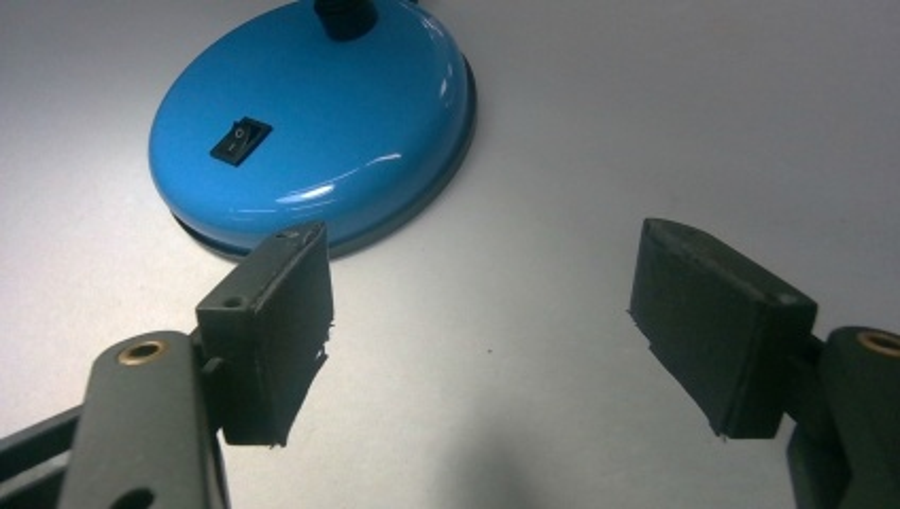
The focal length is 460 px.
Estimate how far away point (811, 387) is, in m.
0.064
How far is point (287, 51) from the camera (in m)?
0.199
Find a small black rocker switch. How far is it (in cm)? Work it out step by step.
Location: (238, 138)
Edge pixels: (221, 159), (258, 122)
Span in the image = √((258 - 221)² + (159 - 122)²) = 52 px
Actual span ≈ 2.0 cm
Distance = focal length × actual span / span in the image = 460 × 2.0 / 52 = 17.7 cm
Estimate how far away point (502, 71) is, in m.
0.207
